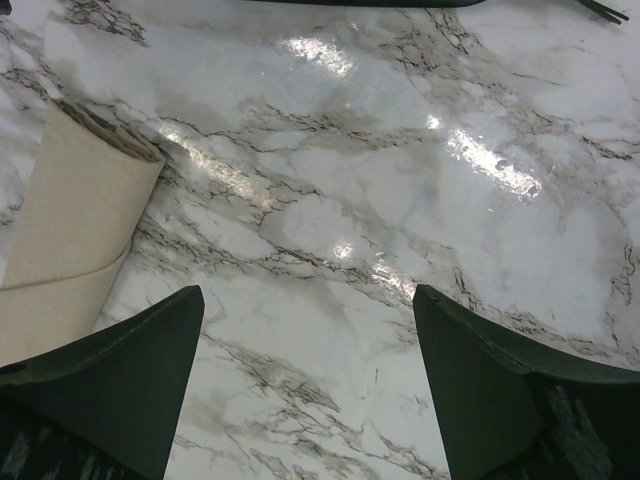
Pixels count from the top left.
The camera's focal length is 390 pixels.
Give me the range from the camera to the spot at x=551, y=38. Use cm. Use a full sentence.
The spot at x=551, y=38 is at a depth of 21.5 centimeters.
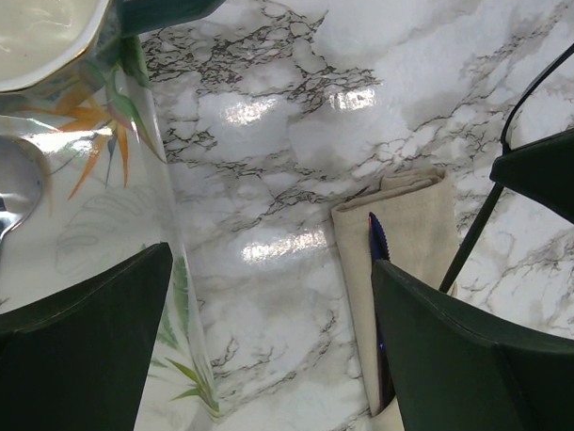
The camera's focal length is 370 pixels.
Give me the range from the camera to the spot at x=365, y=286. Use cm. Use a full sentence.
The spot at x=365, y=286 is at a depth of 26.5 centimeters.
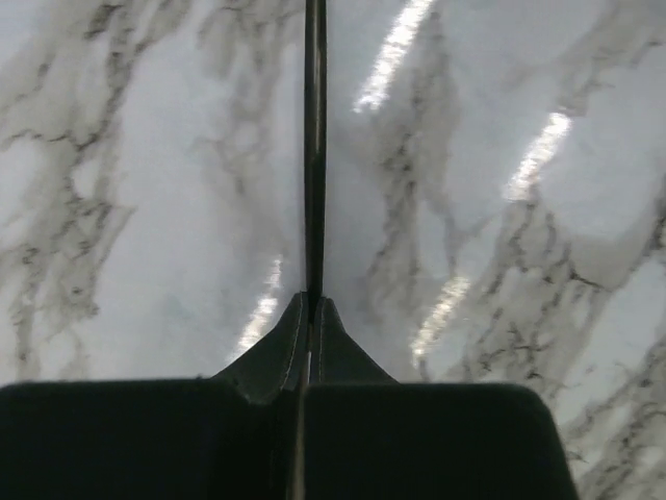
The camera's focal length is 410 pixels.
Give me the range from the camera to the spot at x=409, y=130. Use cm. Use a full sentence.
The spot at x=409, y=130 is at a depth of 13.6 centimeters.
